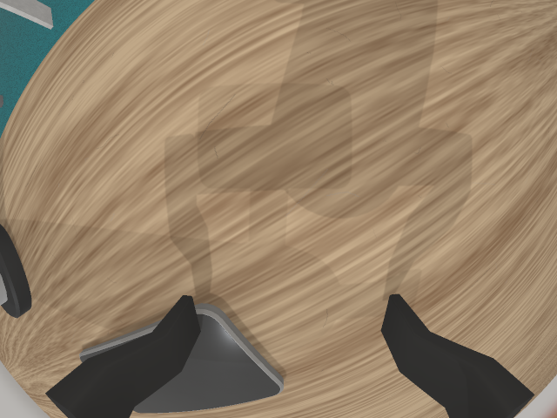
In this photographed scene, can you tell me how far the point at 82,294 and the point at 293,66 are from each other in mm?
177

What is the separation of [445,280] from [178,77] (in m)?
0.166

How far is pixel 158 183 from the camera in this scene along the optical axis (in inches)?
3.67

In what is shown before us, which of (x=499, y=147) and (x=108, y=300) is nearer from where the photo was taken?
(x=499, y=147)

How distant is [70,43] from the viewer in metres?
0.077

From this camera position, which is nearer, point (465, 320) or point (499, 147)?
point (499, 147)

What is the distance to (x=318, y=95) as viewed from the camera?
0.281 feet

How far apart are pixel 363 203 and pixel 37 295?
250mm

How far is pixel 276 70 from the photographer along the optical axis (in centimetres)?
8.4

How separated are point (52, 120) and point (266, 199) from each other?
140 millimetres

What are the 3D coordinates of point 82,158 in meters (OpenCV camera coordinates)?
(-0.103, -0.026, 0.091)

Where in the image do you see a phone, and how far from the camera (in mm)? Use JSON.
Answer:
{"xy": [207, 368], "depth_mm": 104}

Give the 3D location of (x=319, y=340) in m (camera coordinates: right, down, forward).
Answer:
(0.021, 0.068, 0.107)

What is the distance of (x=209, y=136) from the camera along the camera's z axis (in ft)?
0.293

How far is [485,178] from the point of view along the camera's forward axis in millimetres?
90

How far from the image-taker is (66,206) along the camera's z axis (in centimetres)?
9.6

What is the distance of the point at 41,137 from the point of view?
88 mm

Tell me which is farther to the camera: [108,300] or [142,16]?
[108,300]
